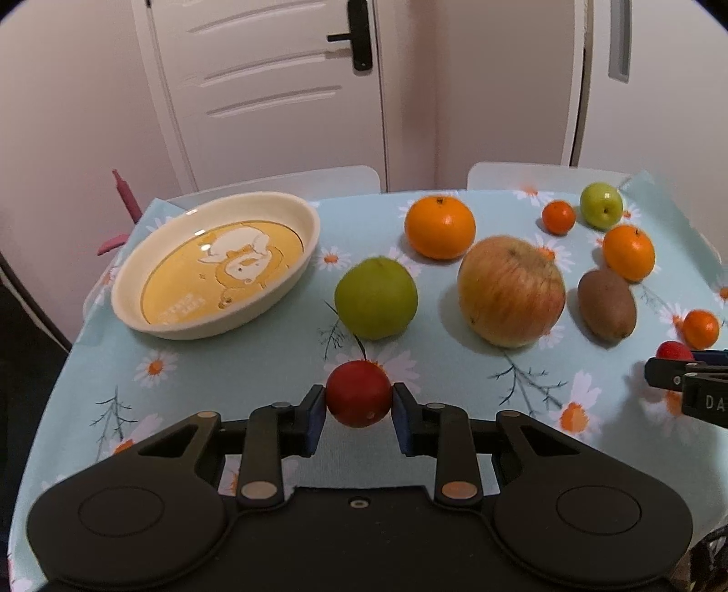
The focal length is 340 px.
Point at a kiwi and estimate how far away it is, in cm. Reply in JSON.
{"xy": [608, 307], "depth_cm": 19.3}
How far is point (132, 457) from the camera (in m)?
0.063
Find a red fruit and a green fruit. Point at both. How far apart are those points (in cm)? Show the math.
Red fruit: pixel (357, 387), depth ≈ 13.5 cm
Green fruit: pixel (375, 298), depth ≈ 20.0 cm
Offset across the image ≈ 4.0 cm
Depth offset = 20.0 - 13.5 = 6.5 cm
Total distance = √(offset across the image² + depth offset²) = √(4.0² + 6.5²) = 7.6 cm
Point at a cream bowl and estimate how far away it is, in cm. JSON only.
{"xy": [226, 260], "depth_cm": 30.5}
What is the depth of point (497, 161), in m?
0.653
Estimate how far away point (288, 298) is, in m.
0.268
